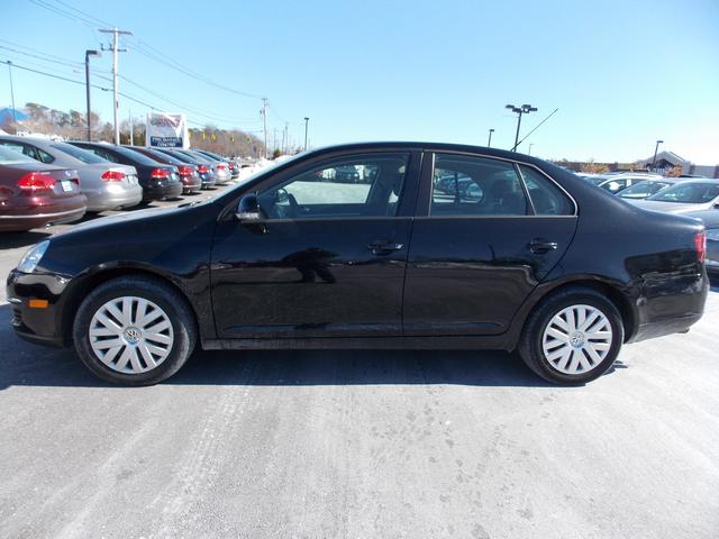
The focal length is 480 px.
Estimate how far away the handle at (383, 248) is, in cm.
260.2
